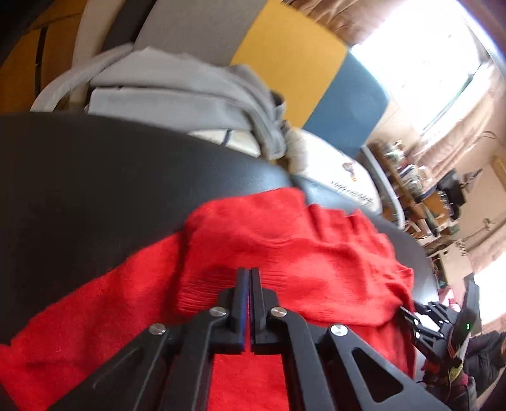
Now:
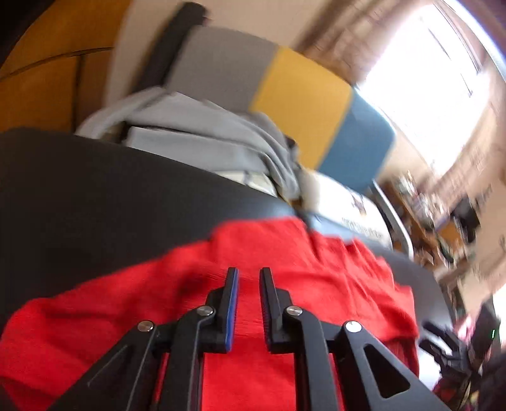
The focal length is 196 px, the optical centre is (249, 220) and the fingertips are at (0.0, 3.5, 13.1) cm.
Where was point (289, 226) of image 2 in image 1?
[286, 198]
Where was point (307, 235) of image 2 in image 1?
[305, 207]
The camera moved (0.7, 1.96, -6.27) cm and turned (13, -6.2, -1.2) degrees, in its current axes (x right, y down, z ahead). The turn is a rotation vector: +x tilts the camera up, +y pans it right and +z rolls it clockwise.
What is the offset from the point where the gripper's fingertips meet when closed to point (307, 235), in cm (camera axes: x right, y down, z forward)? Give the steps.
Same point in image 1: (305, 207)
Lens distortion: small
With the camera's turn undone = (305, 207) rotated by (-13, 6.2, 1.2) degrees = (329, 254)
Shift in x = 329 − 307 = 22 px
Pixels from centre = 329 − 249 = 80 px
Depth = (focal length × move right − pixels from centre × move ahead) / shift = (196 × 0.7 − 80 × (-6.27)) / 22 = (137.2 − (-501.6)) / 22 = 638.8 / 22 = 29.0 cm
Right of the camera ≈ 8.9 cm
Down from the camera ≈ 2.4 cm
From the fingertips = (right, down, depth) − fingertips = (8.9, 2.4, 29.0) − (0.0, 3.5, 13.1) = (8.9, -1.1, 15.9) cm
Between the fingers? no
